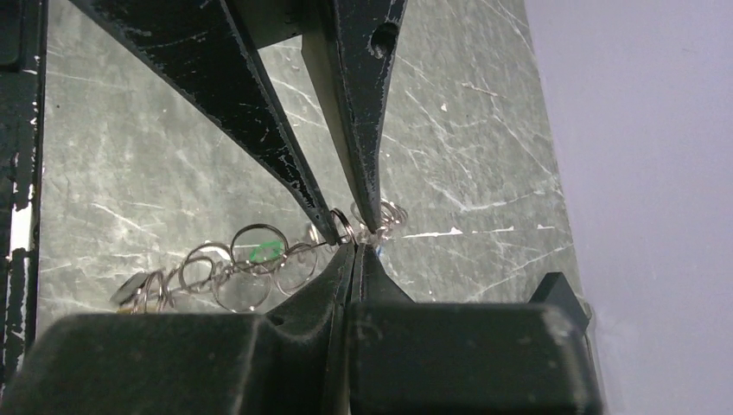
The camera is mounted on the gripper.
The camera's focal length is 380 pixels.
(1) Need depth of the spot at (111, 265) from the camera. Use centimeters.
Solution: From where the picture was taken, the spot at (111, 265) is about 28.7 cm away.
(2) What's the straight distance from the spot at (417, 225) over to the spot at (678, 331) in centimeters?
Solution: Measured point to point, the spot at (417, 225) and the spot at (678, 331) are 42.3 cm apart.
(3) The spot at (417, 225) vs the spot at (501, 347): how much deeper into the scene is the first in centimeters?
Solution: Relative to the spot at (501, 347), the spot at (417, 225) is further back by 43.3 cm.
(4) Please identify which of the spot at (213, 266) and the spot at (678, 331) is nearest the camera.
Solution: The nearer to the camera, of the spot at (213, 266) and the spot at (678, 331), is the spot at (213, 266).
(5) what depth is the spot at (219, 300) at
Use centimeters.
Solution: The spot at (219, 300) has a depth from the camera of 32.4 cm.
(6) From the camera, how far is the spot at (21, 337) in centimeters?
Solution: The camera's distance to the spot at (21, 337) comes out to 25.1 cm.
